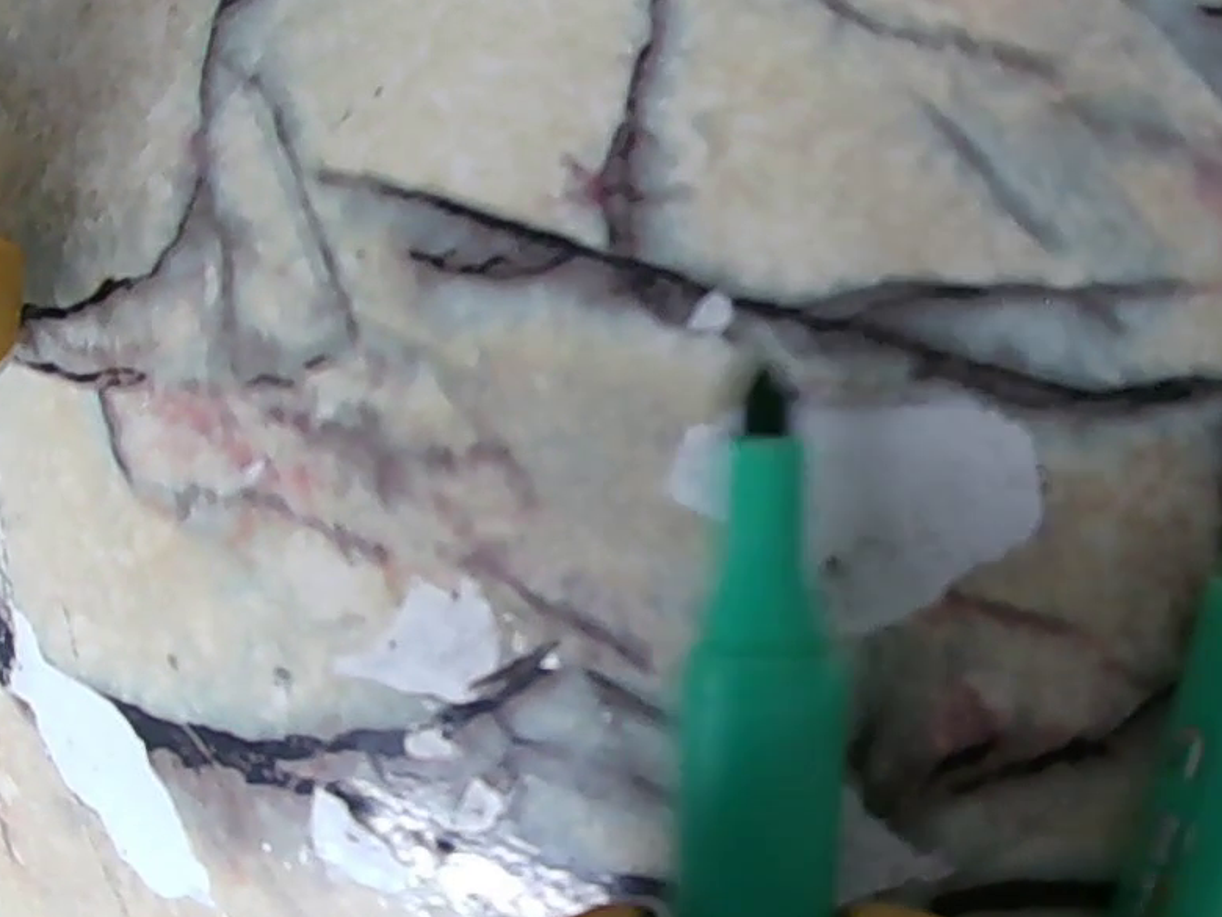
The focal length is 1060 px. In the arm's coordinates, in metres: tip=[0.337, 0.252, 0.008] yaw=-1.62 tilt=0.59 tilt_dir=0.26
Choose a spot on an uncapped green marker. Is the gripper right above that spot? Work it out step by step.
Uncapped green marker: pixel (760, 632)
Going straight down, the gripper lands at: (777, 867)
Offset right in the picture ≈ -0.001 m
Offset up in the picture ≈ 0.024 m
Picture right, in the arm's axes = (cos(yaw), sin(yaw)) = (cos(-1.62), sin(-1.62)) = (-0.049, -0.999)
Picture up, in the arm's axes = (-sin(yaw), cos(yaw)) = (0.999, -0.049)
Move = offset right * picture right + offset up * picture up = -0.001 * (-0.049, -0.999) + 0.024 * (0.999, -0.049) = (0.024, 0.000) m
Target = tip + move = (0.337, 0.252) + (0.024, 0.000) = (0.361, 0.252) m
Distance to move = sqrt(0.024^2 + 0.000^2) = 0.024 m
Lined up (within 0.02 m)? 0.024 >= 0.02, so no
